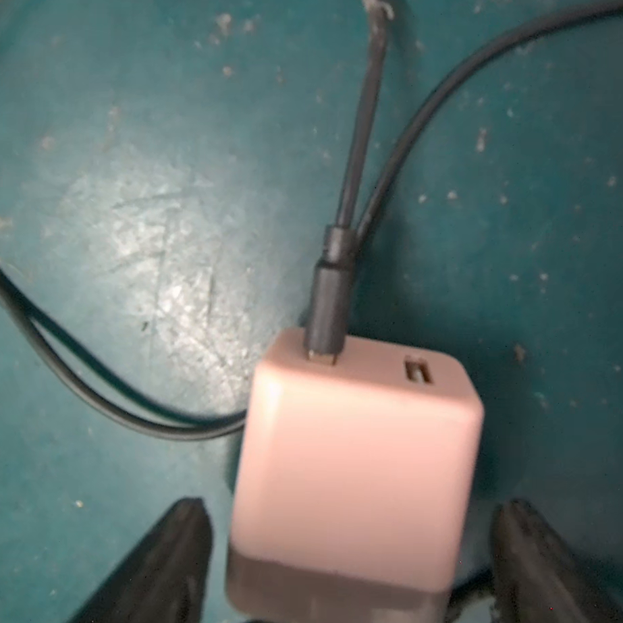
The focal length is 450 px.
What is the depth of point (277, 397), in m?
0.08
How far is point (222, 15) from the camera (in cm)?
9.8
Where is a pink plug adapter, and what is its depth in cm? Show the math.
Location: (360, 445)
Edges: (238, 469), (466, 508)
Span in the image = √((466 − 238)² + (508 − 469)²) = 231 px
Physical span ≈ 4.0 cm
Depth = focal length × physical span ÷ span in the image = 450 × 4.0 ÷ 231 = 7.8 cm
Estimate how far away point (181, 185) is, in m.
0.10
